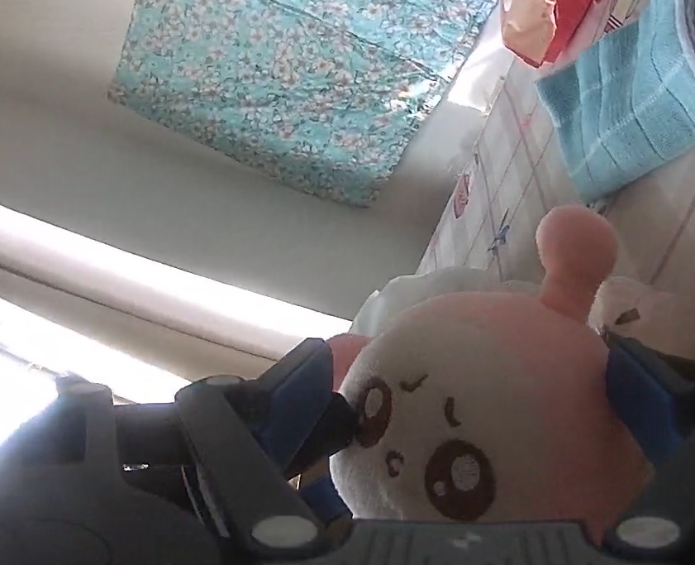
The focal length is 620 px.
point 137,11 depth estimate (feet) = 6.4
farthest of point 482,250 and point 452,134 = point 452,134
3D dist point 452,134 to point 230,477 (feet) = 6.9
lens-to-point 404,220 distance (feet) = 7.6
